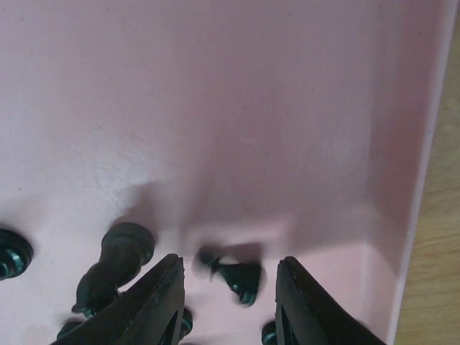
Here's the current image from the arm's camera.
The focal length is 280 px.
Prompt: Which of the two, the pink tray at x=269, y=123 or the black pawn at x=16, y=251, is closer to the fingers of the gripper? Answer in a sentence.
Response: Considering the pink tray at x=269, y=123 and the black pawn at x=16, y=251, the one nearest the gripper tips turns out to be the pink tray.

